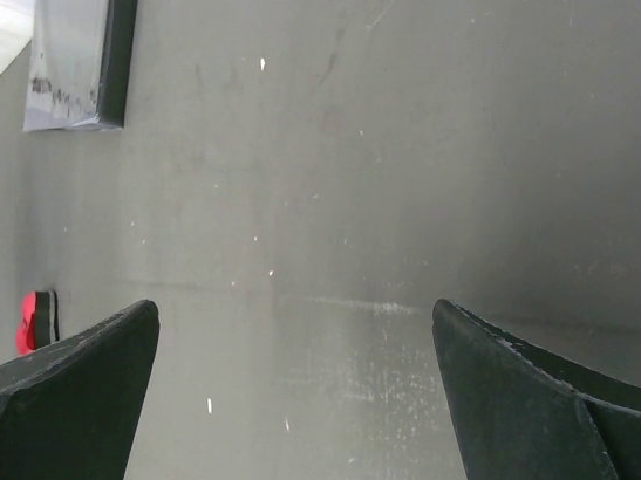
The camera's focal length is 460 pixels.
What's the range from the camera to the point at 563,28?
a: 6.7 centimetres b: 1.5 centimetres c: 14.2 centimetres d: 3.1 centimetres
c
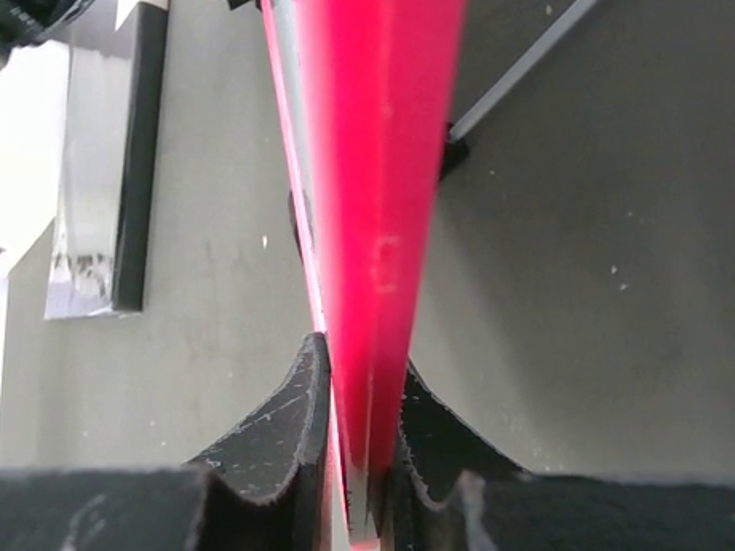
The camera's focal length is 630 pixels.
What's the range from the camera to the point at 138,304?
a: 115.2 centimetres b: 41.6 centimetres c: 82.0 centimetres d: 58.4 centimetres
b
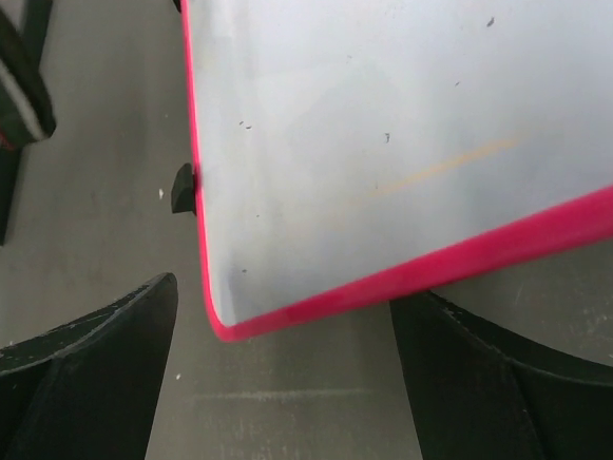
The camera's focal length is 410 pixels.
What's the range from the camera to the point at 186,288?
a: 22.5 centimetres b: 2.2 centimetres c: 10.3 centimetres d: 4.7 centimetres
a
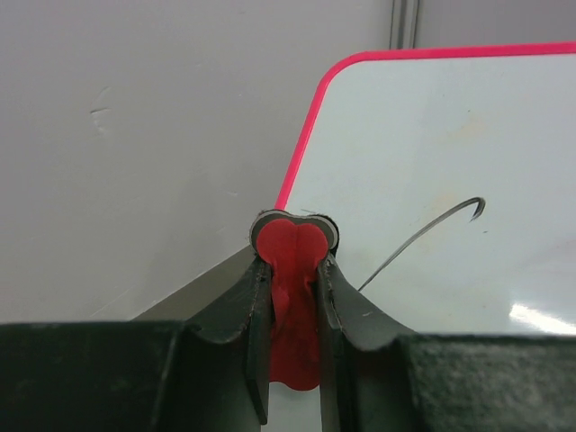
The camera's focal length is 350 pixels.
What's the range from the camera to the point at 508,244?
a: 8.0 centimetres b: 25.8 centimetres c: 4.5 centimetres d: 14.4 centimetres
d
